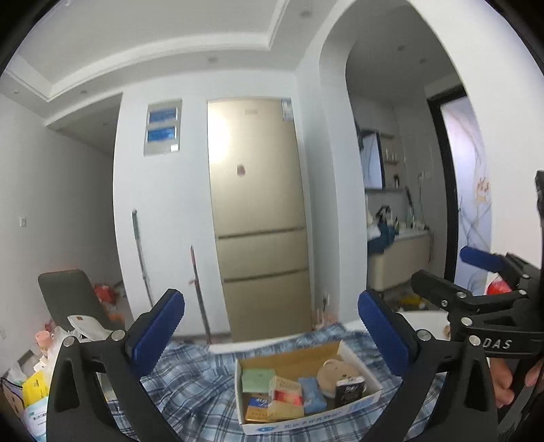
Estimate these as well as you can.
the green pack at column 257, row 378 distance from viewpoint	333 mm.
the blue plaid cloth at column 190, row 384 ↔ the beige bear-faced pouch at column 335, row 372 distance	285 mm.
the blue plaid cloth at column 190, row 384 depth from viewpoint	314 mm.
